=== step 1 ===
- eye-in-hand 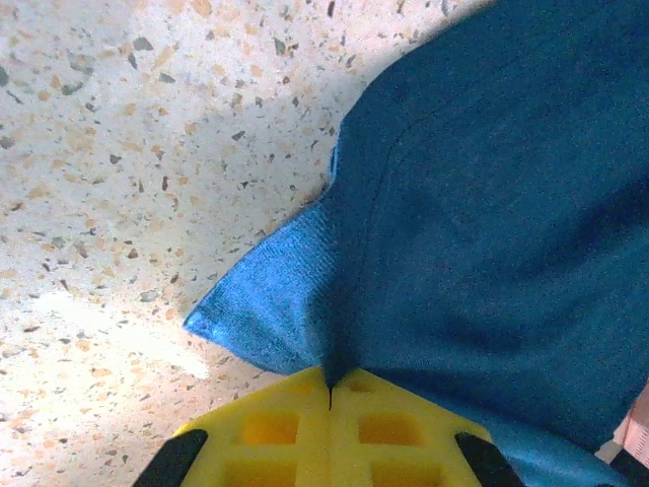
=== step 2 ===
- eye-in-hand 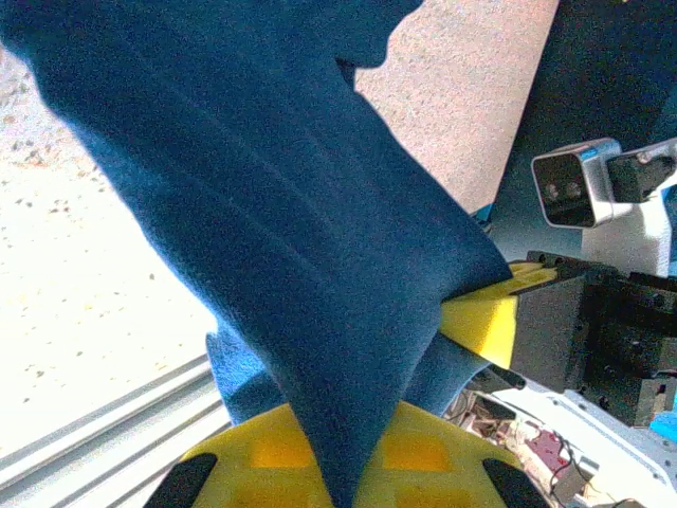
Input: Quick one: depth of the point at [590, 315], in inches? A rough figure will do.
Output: 8
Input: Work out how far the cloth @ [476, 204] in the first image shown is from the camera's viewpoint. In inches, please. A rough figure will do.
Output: 6
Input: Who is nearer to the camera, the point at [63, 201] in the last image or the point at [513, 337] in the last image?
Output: point at [63, 201] in the last image
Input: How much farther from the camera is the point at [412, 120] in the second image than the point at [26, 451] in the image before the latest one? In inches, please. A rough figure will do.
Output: 11
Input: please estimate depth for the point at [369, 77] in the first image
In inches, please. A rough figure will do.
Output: 4
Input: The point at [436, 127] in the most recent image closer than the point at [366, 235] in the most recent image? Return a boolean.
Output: False
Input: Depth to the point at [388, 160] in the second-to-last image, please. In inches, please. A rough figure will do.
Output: 5
